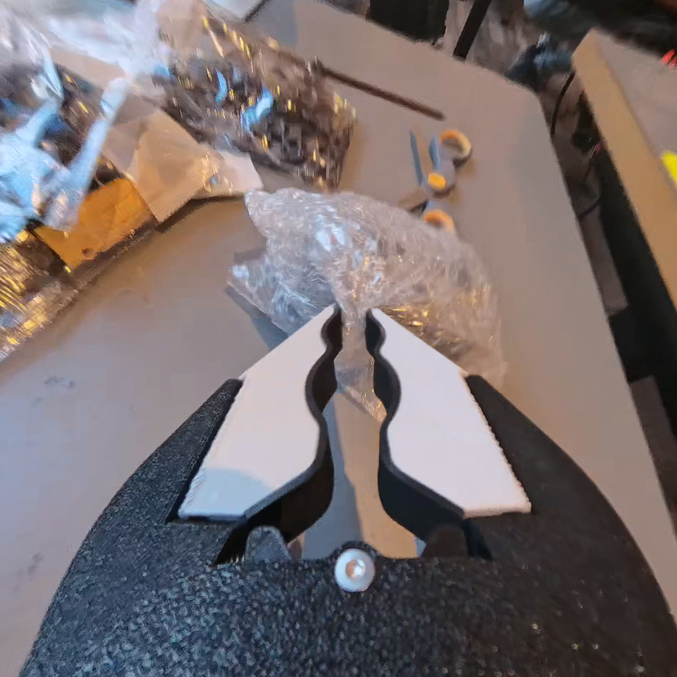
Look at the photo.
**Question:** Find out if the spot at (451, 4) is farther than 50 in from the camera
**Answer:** Yep

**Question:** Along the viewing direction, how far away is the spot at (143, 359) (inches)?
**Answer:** Looks like 7.6 in.

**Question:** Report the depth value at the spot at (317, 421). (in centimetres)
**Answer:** The camera is 8.3 cm from the spot at (317, 421).

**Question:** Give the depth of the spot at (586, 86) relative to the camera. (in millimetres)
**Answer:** Roughly 411 mm from the viewpoint.

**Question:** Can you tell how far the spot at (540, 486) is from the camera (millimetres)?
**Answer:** Somewhere near 65 mm.

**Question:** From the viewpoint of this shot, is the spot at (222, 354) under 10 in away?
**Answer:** Yep

